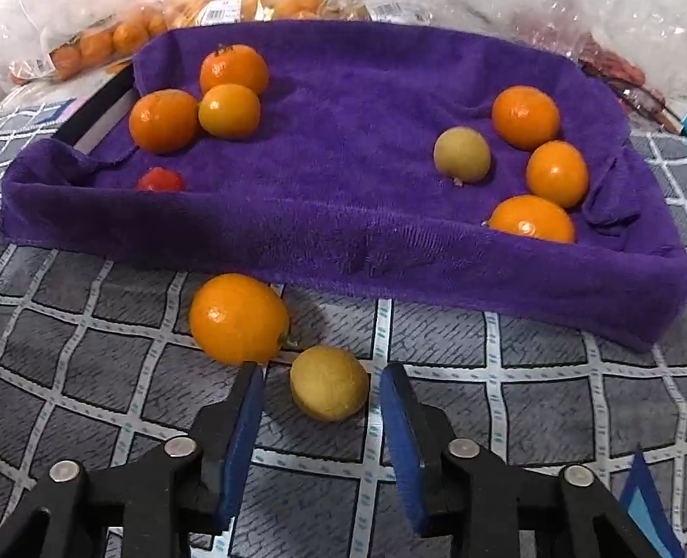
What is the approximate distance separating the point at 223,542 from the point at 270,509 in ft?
0.062

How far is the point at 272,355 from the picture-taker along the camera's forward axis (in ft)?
0.417

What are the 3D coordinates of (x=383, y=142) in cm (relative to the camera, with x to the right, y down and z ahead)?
(2.2, -7.3, 20.1)

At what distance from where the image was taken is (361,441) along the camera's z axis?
0.393ft

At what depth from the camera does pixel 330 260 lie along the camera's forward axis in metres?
0.138

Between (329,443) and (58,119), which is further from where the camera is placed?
(58,119)

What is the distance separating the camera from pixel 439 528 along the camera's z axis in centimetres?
6.6

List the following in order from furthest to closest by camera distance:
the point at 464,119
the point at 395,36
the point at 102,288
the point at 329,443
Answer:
1. the point at 395,36
2. the point at 464,119
3. the point at 102,288
4. the point at 329,443

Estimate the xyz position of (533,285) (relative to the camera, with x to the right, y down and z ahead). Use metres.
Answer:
(0.068, 0.002, 0.129)

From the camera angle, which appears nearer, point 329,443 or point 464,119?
point 329,443

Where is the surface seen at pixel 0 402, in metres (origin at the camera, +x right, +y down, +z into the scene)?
(-0.147, 0.055, 0.114)

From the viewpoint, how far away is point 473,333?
14.1 centimetres

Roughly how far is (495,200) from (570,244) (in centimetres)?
5.9

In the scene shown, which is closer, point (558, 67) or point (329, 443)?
point (329, 443)

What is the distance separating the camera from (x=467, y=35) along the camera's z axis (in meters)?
0.230

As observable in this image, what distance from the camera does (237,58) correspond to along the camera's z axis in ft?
0.668

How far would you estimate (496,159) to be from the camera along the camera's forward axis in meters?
0.192

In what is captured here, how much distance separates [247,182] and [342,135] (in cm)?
5.9

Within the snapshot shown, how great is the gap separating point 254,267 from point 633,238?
0.552ft

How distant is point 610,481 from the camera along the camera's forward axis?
0.334 ft

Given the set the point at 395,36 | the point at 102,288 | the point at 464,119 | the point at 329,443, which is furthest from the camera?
the point at 395,36

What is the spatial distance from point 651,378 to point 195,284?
0.635ft

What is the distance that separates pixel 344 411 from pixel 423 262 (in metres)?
0.056
